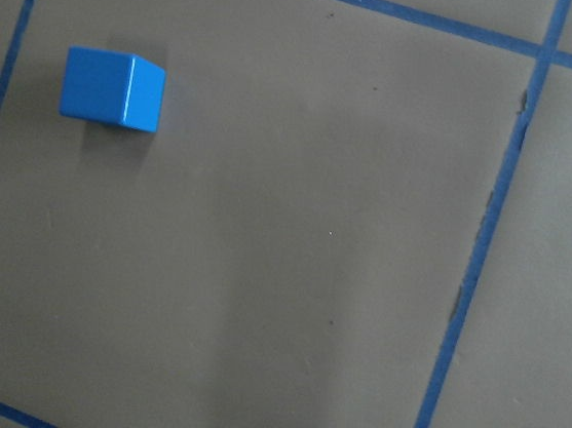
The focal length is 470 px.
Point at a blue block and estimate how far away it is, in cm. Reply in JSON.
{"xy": [115, 88], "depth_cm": 32.7}
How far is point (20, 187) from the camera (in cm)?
38.7
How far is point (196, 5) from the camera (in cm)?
37.2
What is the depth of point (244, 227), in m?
0.36
